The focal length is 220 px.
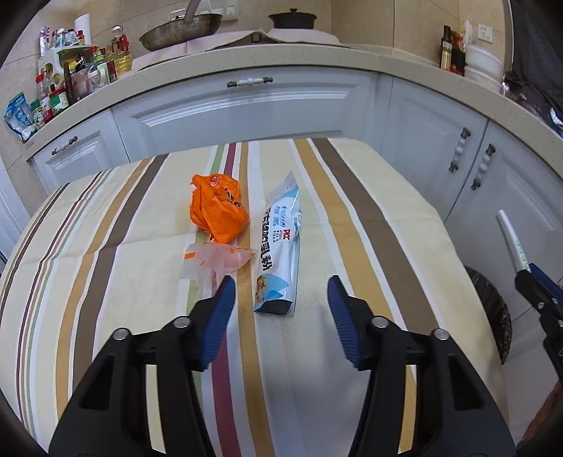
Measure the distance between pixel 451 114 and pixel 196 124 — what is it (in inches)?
25.78

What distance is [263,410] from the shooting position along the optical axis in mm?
97

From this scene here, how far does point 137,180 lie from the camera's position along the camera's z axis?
285 mm

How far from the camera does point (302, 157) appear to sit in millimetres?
304

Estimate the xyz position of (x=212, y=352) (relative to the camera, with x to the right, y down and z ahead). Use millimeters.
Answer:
(-28, 51, 74)

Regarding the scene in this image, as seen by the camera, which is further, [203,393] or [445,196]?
[445,196]

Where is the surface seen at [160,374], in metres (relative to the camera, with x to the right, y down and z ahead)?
(-0.038, 0.046, 0.048)

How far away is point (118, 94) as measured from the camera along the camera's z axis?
13.97 inches

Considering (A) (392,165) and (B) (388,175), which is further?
(A) (392,165)

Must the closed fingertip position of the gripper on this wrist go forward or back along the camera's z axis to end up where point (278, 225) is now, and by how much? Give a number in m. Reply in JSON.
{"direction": "forward", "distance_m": 0.037}

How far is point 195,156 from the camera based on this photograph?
325mm

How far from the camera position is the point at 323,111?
0.589m

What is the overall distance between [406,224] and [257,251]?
0.512ft

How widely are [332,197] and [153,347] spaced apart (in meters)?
0.217

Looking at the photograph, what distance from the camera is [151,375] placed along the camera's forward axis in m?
0.106

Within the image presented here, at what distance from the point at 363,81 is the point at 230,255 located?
68.1 centimetres

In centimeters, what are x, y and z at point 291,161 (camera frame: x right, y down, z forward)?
(1.2, -9.1, 29.4)

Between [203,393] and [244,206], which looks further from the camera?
[244,206]

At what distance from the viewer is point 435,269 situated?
16.2cm

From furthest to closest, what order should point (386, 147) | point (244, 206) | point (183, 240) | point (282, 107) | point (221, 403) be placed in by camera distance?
point (386, 147) > point (282, 107) > point (244, 206) > point (183, 240) > point (221, 403)

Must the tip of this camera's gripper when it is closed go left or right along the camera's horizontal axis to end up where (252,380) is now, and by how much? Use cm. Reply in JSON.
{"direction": "left", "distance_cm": 1.9}

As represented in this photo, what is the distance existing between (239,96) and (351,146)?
35.1 centimetres

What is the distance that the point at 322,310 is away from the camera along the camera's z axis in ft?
0.478

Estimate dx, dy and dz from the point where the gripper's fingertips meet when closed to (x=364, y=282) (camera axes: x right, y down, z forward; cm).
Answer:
(6.5, 0.9, 3.0)

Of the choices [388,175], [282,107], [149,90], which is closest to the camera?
[388,175]

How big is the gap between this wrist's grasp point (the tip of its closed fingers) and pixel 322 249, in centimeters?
6.7

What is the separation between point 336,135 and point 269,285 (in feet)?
2.165
